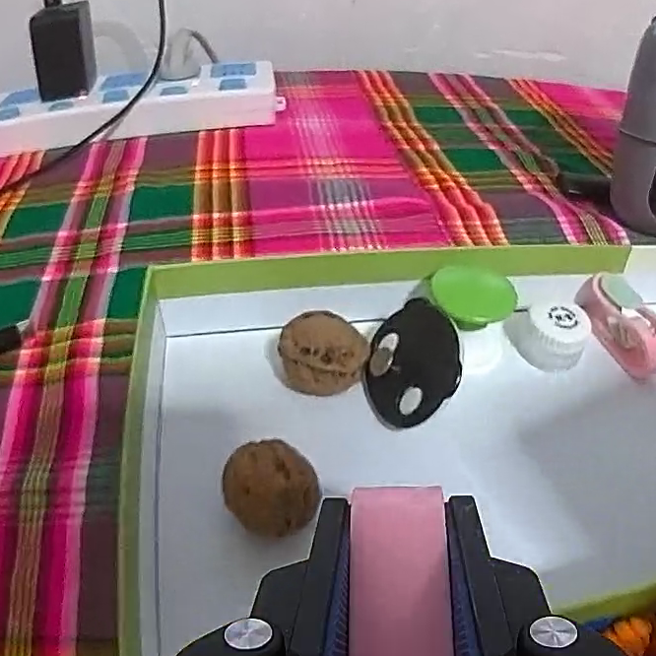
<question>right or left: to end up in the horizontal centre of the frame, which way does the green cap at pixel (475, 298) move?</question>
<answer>Left</answer>
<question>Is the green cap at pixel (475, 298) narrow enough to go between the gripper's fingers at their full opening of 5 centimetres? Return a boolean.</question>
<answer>True</answer>
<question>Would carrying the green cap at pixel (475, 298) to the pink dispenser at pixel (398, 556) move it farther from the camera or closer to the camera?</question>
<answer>Closer</answer>
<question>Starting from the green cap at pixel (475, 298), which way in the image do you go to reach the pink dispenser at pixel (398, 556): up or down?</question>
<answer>Down</answer>
